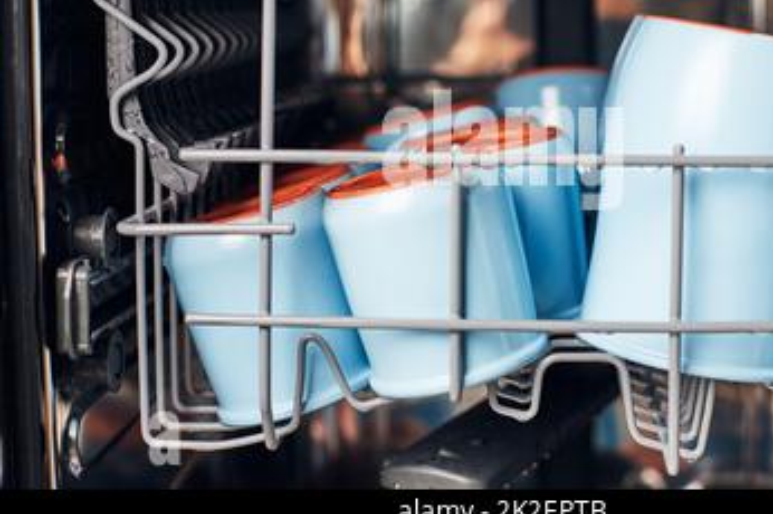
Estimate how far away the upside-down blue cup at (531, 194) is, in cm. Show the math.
Endpoints: (412, 125), (566, 319)
Physical size ≈ 14.9 cm
Size in pixels = √((566 - 412)² + (319 - 125)²) = 248 px
Focal length ≈ 1190 px
Depth = focal length · physical size / size in pixels = 1190 · 14.9 / 248 = 71.5 cm
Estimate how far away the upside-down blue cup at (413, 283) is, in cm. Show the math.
Endpoints: (380, 170), (445, 394)
Physical size ≈ 12.5 cm
Size in pixels = √((445 - 380)² + (394 - 170)²) = 233 px
Depth = focal length · physical size / size in pixels = 1190 · 12.5 / 233 = 63.8 cm
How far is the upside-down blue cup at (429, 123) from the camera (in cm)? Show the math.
Endpoints: (362, 143), (489, 106)
Physical size ≈ 9.6 cm
Size in pixels = √((489 - 362)² + (143 - 106)²) = 132 px
Depth = focal length · physical size / size in pixels = 1190 · 9.6 / 132 = 86.5 cm
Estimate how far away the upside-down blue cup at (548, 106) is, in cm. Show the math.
Endpoints: (495, 101), (602, 101)
Physical size ≈ 8.9 cm
Size in pixels = 602 - 495 = 107 px
Depth = focal length · physical size / size in pixels = 1190 · 8.9 / 107 = 99.0 cm
